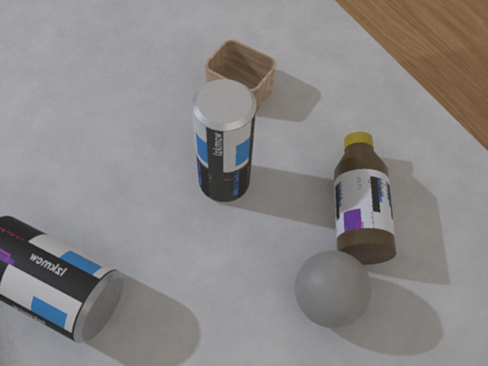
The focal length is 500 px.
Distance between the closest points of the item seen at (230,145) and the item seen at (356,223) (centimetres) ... 8.4
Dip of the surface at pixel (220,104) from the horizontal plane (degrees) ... 0
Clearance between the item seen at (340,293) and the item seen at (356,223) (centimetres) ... 0.4
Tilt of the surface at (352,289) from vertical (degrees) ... 66
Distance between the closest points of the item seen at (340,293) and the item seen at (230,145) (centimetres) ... 9.8
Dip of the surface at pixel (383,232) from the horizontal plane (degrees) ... 22
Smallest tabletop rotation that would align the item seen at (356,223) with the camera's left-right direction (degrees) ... 87
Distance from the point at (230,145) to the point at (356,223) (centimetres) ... 13.6
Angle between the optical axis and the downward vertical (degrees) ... 29
